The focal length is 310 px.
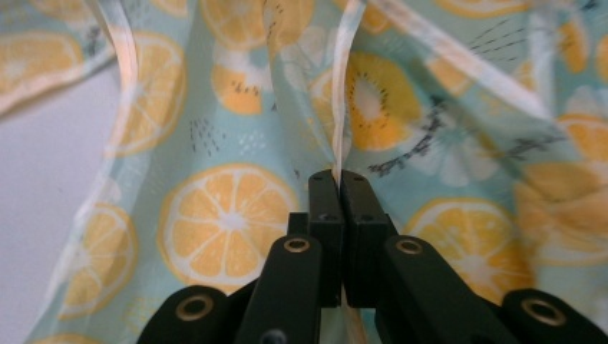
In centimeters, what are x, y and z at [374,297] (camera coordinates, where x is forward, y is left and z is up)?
(7.7, -1.8, -3.1)

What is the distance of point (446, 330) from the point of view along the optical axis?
0.047 meters

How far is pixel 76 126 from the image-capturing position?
13.6 centimetres

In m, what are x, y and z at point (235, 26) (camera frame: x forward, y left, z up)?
(0.155, 0.034, 0.072)

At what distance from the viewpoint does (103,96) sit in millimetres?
142

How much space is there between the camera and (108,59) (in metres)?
0.151

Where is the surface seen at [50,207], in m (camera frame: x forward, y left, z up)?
(0.121, 0.099, -0.014)

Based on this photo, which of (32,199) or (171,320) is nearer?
(171,320)

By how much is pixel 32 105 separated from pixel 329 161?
139 millimetres

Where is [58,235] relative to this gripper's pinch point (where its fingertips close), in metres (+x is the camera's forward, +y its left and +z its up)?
(0.004, 0.101, -0.018)

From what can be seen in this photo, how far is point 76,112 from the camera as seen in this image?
0.139 metres

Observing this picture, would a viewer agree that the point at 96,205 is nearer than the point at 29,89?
Yes

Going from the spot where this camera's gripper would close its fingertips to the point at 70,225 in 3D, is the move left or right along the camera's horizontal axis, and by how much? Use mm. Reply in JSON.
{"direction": "left", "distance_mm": 91}

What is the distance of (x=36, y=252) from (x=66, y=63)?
92 millimetres

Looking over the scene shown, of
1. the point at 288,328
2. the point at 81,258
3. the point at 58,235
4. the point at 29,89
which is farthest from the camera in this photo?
the point at 29,89

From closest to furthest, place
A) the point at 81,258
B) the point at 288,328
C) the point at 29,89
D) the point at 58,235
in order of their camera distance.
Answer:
the point at 288,328 < the point at 81,258 < the point at 58,235 < the point at 29,89

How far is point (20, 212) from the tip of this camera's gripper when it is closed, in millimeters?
120

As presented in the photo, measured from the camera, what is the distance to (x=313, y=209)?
0.080 m

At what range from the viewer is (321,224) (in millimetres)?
76

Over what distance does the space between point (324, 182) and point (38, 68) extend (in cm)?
15.5

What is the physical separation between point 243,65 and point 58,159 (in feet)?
0.292

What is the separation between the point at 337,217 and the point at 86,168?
0.107 meters

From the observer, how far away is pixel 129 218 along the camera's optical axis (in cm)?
9.5

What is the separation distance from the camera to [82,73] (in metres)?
0.148

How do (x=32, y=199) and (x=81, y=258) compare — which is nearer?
(x=81, y=258)

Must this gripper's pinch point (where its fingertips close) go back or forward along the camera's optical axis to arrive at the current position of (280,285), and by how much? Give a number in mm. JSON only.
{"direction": "back", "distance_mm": 55}

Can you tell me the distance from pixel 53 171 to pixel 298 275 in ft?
0.406
